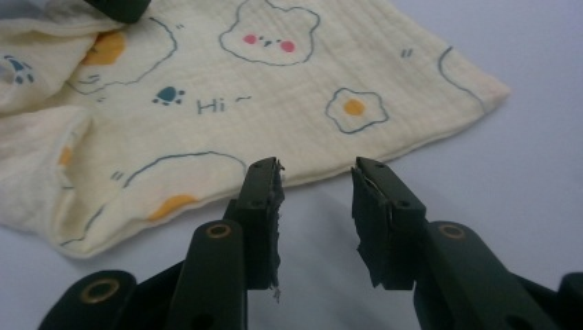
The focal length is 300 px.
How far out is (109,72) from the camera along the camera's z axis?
167 mm

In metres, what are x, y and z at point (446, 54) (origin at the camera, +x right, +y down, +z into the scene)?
(0.085, -0.061, 0.163)

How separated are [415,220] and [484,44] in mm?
146

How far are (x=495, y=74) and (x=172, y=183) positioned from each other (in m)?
0.170

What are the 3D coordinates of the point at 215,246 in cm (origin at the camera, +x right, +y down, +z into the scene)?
(-1.6, 1.8, 6.4)

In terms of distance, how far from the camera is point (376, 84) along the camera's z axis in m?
0.157

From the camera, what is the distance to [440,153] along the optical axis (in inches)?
5.37

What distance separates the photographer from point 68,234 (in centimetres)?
12.3

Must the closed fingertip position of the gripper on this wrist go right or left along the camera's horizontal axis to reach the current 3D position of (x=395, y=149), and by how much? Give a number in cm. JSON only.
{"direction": "right", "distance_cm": 4.0}

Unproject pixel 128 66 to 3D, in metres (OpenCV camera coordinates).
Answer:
(-0.092, -0.055, 0.168)

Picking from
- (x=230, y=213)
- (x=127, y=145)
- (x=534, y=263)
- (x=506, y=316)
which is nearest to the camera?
(x=506, y=316)

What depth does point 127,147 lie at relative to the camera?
143mm

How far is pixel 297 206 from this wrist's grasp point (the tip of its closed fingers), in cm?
2.2

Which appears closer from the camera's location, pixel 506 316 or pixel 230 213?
pixel 506 316

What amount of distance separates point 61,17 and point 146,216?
0.443 ft

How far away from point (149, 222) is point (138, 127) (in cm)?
5.1

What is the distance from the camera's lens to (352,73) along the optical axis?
0.530 feet

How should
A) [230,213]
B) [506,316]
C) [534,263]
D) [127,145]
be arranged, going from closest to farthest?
1. [506,316]
2. [230,213]
3. [534,263]
4. [127,145]

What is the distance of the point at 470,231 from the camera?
6.8cm

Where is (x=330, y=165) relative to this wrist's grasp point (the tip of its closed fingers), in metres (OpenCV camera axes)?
(0.009, -0.006, 0.025)

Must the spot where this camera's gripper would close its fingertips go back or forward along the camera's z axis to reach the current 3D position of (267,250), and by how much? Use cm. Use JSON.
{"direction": "back", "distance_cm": 3.7}

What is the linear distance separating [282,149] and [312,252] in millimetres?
49

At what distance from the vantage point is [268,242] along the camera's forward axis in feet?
0.246

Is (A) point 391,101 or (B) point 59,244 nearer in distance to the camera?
(B) point 59,244

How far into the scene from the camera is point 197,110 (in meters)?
0.154

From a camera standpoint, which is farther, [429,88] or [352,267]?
[429,88]

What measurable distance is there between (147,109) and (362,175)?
4.63 inches
